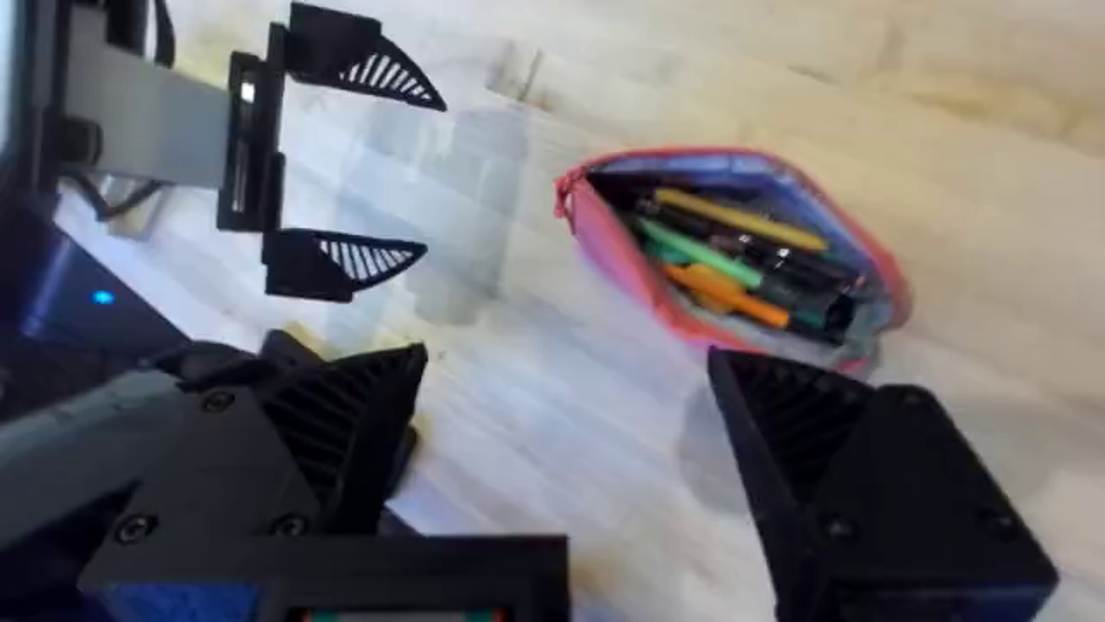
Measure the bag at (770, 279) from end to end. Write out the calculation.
Physical size: about 18.4 cm
Opposite edges: (621, 153), (865, 360)
Size in the image = sqrt((865 - 621)^2 + (360 - 153)^2) = 320 px
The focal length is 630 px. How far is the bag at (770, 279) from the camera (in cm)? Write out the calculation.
Depth = focal length * physical size / size in the image = 630 * 18.4 / 320 = 36.2 cm
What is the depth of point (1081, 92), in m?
0.366
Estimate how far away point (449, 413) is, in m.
0.528
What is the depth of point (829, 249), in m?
0.385
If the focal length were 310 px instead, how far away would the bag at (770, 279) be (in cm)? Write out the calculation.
Depth = focal length * physical size / size in the image = 310 * 18.4 / 320 = 17.8 cm
